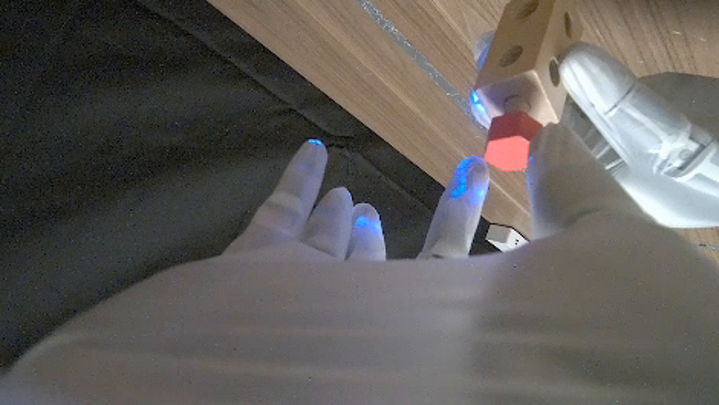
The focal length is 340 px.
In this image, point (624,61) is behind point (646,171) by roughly 5.9 inches.
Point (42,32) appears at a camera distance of 18.6 inches.
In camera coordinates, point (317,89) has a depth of 25.2 inches.
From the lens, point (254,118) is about 23.4 inches away.
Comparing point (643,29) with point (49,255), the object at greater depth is point (49,255).
